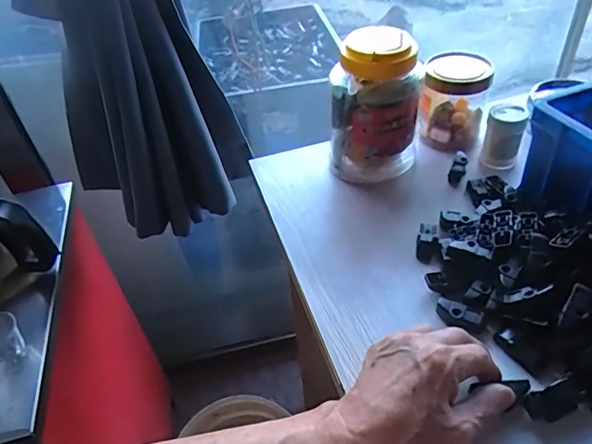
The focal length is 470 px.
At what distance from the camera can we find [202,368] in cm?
126.1

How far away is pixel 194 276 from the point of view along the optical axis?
4.350 feet

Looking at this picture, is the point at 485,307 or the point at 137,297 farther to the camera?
the point at 137,297

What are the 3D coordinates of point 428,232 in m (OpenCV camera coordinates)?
(0.146, 0.011, 0.515)

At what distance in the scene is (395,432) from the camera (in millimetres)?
324

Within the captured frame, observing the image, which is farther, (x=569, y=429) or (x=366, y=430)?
(x=569, y=429)

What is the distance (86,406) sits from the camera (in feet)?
2.60

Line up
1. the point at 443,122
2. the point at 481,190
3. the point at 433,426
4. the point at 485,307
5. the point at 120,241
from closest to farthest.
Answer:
the point at 433,426 → the point at 485,307 → the point at 481,190 → the point at 443,122 → the point at 120,241

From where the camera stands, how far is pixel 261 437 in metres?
0.35

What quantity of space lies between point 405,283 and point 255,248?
2.864ft

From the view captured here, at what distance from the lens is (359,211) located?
584mm

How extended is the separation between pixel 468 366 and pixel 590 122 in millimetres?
333

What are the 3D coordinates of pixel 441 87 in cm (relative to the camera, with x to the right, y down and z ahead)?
(18.7, -17.3, 60.4)

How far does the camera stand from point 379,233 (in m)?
0.55

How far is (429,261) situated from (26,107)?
2.328 ft

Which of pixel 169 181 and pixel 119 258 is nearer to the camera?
pixel 169 181

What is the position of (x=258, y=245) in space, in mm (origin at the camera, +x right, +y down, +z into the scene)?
(-107, 66, 1320)

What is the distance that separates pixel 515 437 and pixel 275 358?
979mm

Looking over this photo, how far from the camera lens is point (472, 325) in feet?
1.41

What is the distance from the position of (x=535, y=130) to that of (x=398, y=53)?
170 millimetres

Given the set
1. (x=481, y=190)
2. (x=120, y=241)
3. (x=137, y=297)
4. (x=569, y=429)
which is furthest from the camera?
(x=137, y=297)

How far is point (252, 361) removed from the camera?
128.6 centimetres

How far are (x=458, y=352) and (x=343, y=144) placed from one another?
1.056 ft
